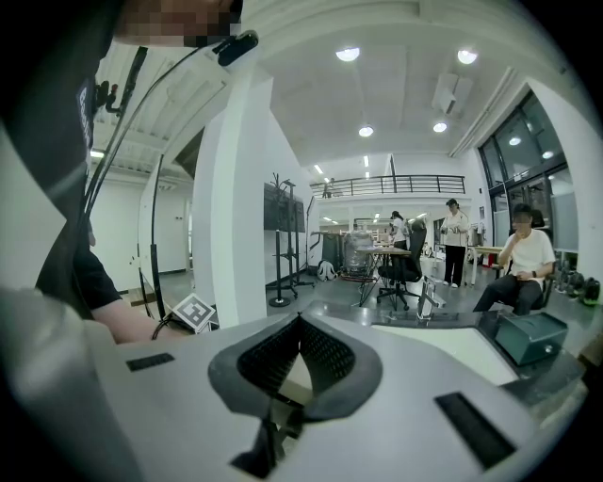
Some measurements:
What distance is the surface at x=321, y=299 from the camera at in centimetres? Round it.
200 cm.
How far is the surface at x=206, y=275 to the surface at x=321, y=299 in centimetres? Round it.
154 cm.
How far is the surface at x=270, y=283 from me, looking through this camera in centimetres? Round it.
238 cm.
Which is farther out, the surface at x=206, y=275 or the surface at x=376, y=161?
The surface at x=376, y=161.
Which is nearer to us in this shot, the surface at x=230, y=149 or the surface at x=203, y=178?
The surface at x=230, y=149.
